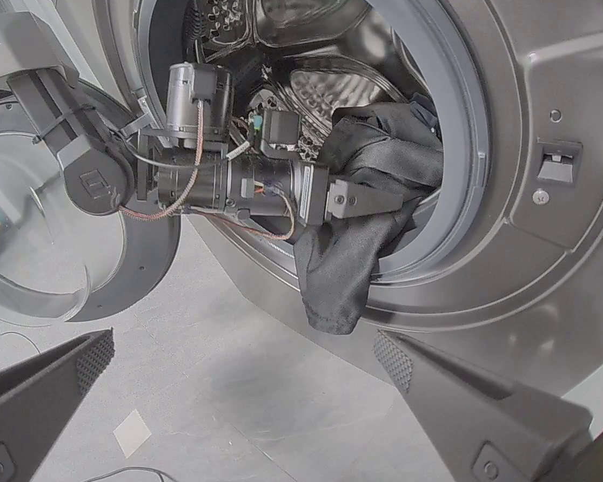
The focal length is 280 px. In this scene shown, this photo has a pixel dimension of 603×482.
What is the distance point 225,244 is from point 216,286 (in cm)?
34.2

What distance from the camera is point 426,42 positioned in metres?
0.098

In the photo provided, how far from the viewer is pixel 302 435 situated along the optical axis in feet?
1.523

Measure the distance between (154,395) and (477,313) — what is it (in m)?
0.667

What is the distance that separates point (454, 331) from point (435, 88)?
0.213 m

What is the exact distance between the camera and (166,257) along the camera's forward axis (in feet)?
1.368

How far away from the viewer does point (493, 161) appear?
0.125 metres

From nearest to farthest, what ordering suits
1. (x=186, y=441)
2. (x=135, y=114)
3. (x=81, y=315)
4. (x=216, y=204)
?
1. (x=216, y=204)
2. (x=135, y=114)
3. (x=81, y=315)
4. (x=186, y=441)

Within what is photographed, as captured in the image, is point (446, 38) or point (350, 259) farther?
point (350, 259)

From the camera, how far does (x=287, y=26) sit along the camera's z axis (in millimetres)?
405

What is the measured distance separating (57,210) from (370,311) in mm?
435

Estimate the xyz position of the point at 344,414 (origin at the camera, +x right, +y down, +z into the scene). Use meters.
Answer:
(0.086, 0.307, 0.474)

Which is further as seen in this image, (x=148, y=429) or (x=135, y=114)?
(x=148, y=429)

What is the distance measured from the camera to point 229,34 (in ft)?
1.343

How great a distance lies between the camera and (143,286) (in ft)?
1.426

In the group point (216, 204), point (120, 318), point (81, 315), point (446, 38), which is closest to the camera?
point (446, 38)

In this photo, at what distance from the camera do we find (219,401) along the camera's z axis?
21.25 inches

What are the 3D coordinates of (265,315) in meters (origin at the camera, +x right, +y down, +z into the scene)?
(-0.080, 0.178, 0.665)

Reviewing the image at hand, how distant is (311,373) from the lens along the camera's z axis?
0.543 metres

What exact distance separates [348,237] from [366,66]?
0.960 ft

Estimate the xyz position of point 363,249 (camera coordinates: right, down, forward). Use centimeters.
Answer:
(5.4, 0.8, 24.9)

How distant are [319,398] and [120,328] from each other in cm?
62.4

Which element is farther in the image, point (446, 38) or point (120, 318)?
point (120, 318)
